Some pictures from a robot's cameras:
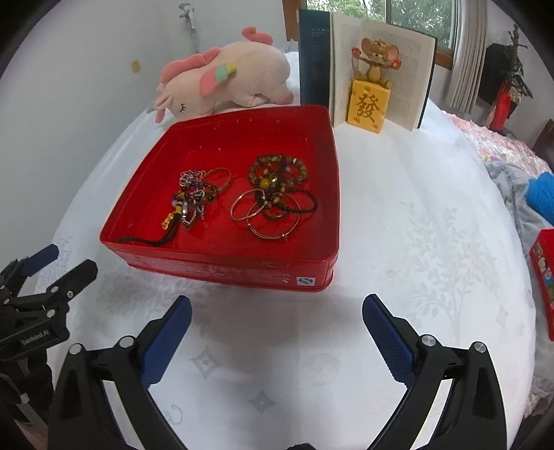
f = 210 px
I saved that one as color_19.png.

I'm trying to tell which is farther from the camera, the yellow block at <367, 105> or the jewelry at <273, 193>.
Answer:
Farther: the yellow block
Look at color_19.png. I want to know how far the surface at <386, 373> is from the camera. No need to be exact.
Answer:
Its depth is about 14 centimeters.
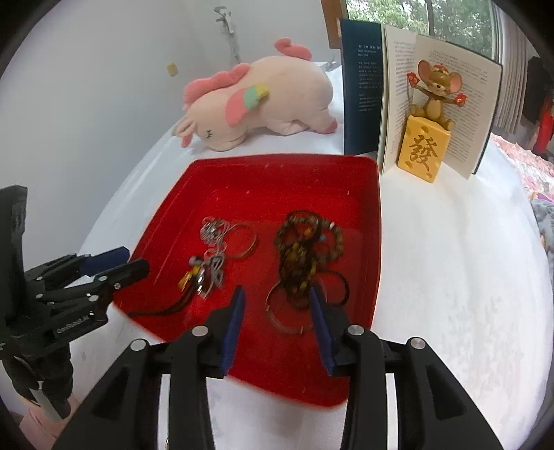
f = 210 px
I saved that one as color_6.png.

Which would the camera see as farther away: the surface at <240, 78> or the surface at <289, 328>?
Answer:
The surface at <240, 78> is deeper.
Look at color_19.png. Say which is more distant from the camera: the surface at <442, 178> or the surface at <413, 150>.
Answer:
I think the surface at <413, 150>.
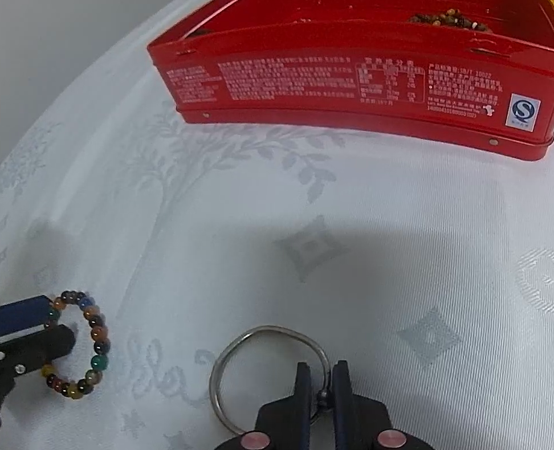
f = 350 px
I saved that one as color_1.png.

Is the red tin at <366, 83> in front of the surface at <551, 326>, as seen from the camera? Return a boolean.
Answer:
False
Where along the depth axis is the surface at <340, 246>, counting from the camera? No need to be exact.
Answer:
Close to 15 centimeters.
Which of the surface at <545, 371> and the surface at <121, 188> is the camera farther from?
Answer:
The surface at <121, 188> is further away.
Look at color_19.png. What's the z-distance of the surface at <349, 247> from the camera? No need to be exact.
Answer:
21 centimeters, roughly.
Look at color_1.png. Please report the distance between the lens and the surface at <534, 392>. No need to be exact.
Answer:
Around 9 centimeters.
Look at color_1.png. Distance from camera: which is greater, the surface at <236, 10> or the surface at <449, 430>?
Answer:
The surface at <236, 10> is further away.
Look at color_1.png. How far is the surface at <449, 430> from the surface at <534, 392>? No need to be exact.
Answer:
I'd say 4 centimeters.
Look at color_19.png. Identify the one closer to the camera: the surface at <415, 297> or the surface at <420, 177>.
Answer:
the surface at <415, 297>
